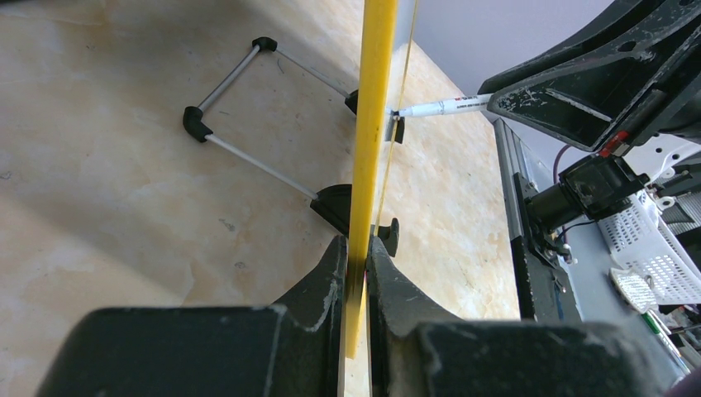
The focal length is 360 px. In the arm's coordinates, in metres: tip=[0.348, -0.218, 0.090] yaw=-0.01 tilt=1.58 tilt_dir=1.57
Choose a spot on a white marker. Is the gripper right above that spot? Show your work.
White marker: pixel (465, 103)
Going straight down, the gripper lands at: (272, 311)
Offset right in the image ~ 0.064 m
Offset up in the image ~ 0.117 m
Image right, in the arm's axes = (cos(yaw), sin(yaw)) = (cos(-0.01), sin(-0.01)) = (1.000, -0.010)
Image up, in the arm's axes = (-sin(yaw), cos(yaw)) = (0.010, 1.000)
Move = offset right * image right + offset up * image up = 0.064 * (1.000, -0.010) + 0.117 * (0.010, 1.000) = (0.065, 0.116) m
Goal = tip + move = (0.348, -0.218) + (0.065, 0.116) = (0.413, -0.102) m
Distance to move = sqrt(0.065**2 + 0.116**2) = 0.133 m
Lined up (within 0.02 m)? 0.133 >= 0.02, so no
